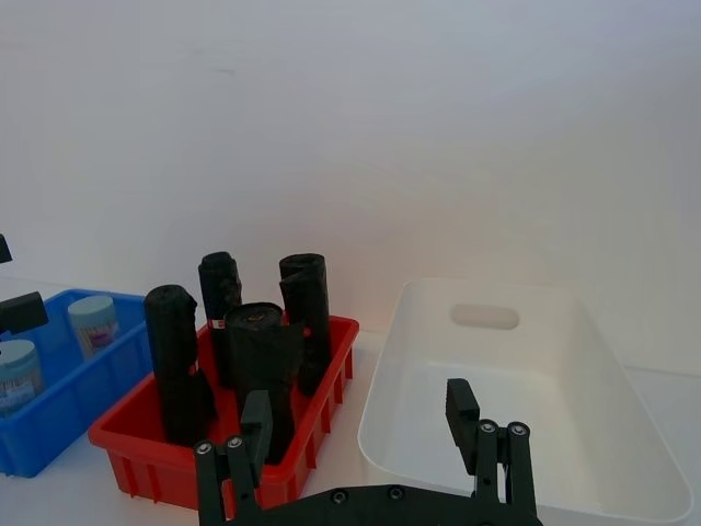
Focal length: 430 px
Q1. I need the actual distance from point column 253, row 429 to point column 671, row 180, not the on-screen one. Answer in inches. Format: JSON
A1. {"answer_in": 19.4}

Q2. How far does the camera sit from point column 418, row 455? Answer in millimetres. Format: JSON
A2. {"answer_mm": 419}

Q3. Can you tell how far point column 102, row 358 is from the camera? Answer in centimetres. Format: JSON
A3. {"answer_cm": 45.3}

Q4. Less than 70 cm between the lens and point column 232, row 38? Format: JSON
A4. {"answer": true}

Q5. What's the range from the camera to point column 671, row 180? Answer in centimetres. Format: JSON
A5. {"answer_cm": 44.4}

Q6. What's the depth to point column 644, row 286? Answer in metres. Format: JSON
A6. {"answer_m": 0.500}

